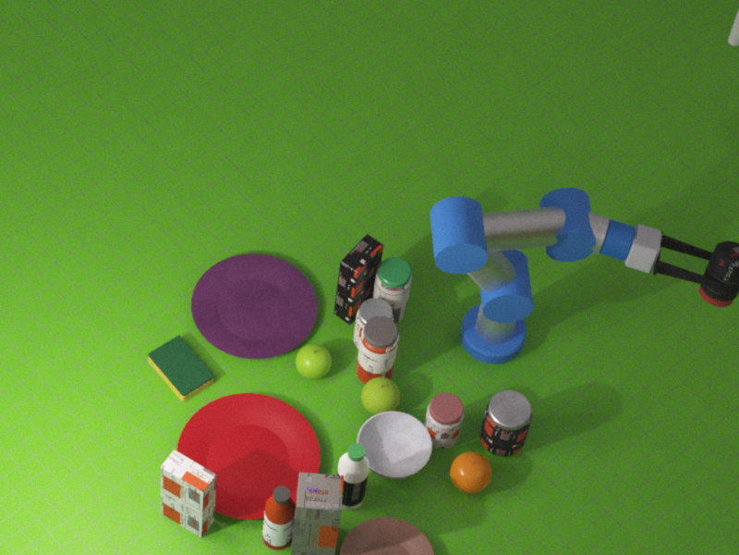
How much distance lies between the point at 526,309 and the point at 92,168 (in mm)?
952

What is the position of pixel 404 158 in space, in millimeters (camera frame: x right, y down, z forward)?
(72, -245, 4121)

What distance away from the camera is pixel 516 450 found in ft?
12.24

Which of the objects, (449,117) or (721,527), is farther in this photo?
(449,117)

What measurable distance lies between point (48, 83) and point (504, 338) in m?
1.11

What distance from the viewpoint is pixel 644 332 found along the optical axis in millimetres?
3929

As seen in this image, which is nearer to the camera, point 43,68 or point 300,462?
point 300,462

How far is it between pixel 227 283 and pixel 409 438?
48.5cm

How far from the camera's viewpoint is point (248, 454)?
3.69 meters

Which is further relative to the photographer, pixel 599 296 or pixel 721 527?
pixel 599 296

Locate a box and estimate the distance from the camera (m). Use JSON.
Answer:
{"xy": [357, 277], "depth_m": 3.747}

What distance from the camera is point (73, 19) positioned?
167.51 inches

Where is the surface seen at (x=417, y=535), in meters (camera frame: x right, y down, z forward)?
(0.088, 0.465, 3.611)

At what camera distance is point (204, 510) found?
3517mm

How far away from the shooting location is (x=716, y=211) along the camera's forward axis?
4115 millimetres

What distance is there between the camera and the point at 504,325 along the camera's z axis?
378.8 centimetres

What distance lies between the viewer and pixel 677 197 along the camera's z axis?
412.7 cm

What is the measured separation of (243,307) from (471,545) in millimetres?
654
